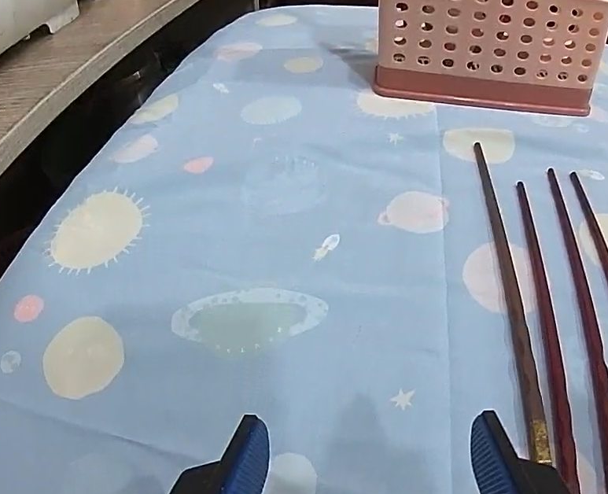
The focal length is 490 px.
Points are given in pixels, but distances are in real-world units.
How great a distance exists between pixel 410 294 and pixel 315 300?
46 millimetres

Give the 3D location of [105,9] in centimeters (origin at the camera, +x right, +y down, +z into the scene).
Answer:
(-21.2, -25.0, 43.3)

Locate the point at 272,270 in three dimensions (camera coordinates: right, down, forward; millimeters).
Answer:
(-16, 12, 249)

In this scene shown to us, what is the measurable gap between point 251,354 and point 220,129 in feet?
0.633

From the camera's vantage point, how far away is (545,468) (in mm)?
82

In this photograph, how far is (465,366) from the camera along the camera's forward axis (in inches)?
7.87

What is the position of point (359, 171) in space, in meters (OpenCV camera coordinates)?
(0.034, -0.048, 0.300)

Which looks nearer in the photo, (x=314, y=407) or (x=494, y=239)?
(x=314, y=407)

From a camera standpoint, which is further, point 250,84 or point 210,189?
point 250,84

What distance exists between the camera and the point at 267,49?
0.450m

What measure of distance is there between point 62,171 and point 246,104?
1.344 ft

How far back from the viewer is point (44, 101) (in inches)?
11.34

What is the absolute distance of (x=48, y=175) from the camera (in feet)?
2.115

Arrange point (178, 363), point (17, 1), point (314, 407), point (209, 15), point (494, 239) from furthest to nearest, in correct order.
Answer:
point (209, 15) > point (17, 1) > point (494, 239) > point (178, 363) > point (314, 407)

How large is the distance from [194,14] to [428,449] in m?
0.638

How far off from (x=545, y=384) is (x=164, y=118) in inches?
12.88

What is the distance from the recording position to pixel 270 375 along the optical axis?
0.206m

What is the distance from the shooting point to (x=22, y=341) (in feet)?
0.751

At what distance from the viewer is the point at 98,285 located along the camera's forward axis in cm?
25.2

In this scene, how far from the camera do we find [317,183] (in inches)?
11.60

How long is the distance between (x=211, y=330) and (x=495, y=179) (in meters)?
0.194

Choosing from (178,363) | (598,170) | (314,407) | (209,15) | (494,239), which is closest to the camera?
(314,407)

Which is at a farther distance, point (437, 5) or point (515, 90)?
point (515, 90)
